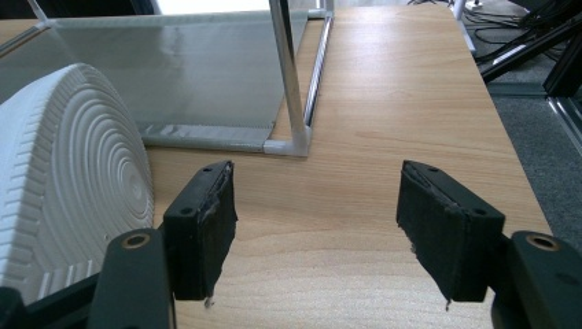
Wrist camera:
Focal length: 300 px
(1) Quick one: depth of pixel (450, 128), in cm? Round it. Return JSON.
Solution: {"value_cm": 25}
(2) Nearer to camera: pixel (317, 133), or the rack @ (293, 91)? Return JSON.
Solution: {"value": "rack @ (293, 91)"}
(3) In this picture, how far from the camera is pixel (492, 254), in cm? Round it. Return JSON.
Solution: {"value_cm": 7}
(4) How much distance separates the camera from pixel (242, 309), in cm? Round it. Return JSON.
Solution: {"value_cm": 17}
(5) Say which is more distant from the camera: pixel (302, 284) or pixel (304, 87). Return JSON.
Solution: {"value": "pixel (304, 87)"}
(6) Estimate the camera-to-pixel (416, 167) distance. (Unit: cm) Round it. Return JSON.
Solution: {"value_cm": 9}
